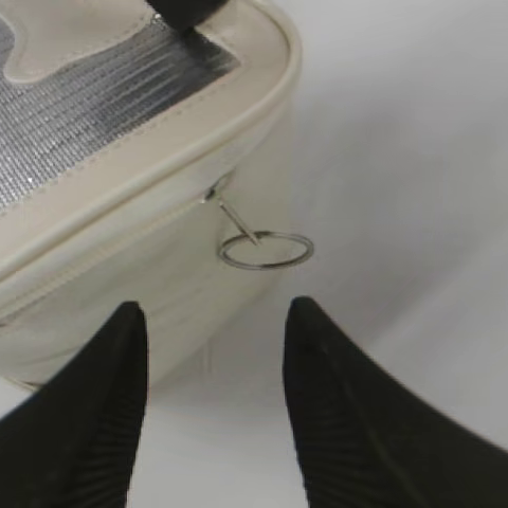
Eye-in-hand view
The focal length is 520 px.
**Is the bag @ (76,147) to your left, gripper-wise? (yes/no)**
yes

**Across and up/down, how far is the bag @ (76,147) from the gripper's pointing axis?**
In the gripper's own frame, pointing the fingers straight at the bag @ (76,147) calls for a shift of 3cm to the left and 4cm up.

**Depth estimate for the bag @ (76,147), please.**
The image puts the bag @ (76,147) at a depth of 13cm.

